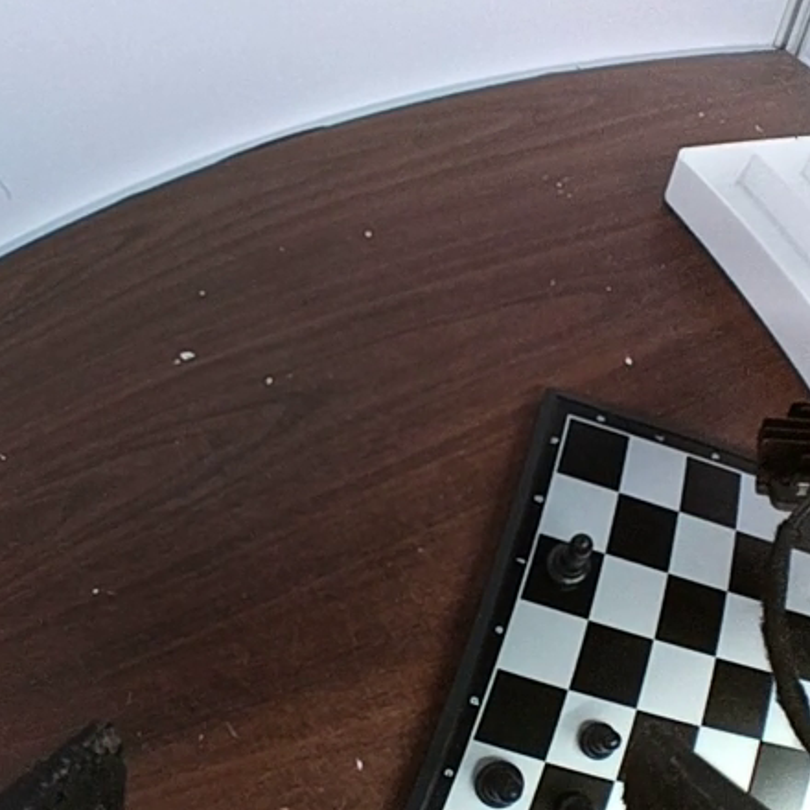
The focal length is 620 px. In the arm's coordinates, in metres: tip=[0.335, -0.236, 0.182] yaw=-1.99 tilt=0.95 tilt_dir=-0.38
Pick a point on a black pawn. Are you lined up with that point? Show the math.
Black pawn: at (497, 781)
Where the gripper would land if lowered vertically: (396, 768)
Offset right in the image ≈ 0.040 m
Offset up in the image ≈ -0.006 m
Image right, in the arm's axes = (cos(yaw), sin(yaw)) = (cos(-1.99), sin(-1.99)) = (-0.407, -0.913)
Image up, in the arm's axes = (-sin(yaw), cos(yaw)) = (0.913, -0.407)
Move = offset right × image right + offset up × image up = 0.040 × (-0.407, -0.913) + (-0.006) × (0.913, -0.407) = (-0.022, -0.034) m
Target = tip + move = (0.335, -0.236) + (-0.022, -0.034) = (0.313, -0.270) m
Distance to move = √((-0.022)² + (-0.034)²) = 0.040 m
Lined up (within 0.02 m)? 0.040 ≥ 0.02, so no
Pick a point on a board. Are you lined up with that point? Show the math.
Board: at (658, 639)
Where the gripper would land if lowered vertically: (396, 768)
Offset right in the image ≈ 0.114 m
Offset up in the image ≈ 0.048 m
Image right, in the arm's axes = (cos(yaw), sin(yaw)) = (cos(-1.99), sin(-1.99)) = (-0.407, -0.913)
Image up, in the arm's axes = (-sin(yaw), cos(yaw)) = (0.913, -0.407)
Move = offset right × image right + offset up × image up = 0.114 × (-0.407, -0.913) + 0.048 × (0.913, -0.407) = (-0.003, -0.124) m
Target = tip + move = (0.335, -0.236) + (-0.003, -0.124) = (0.332, -0.360) m
Distance to move = √((-0.003)² + (-0.124)²) = 0.124 m
Lined up (within 0.02 m)? 0.124 ≥ 0.02, so no
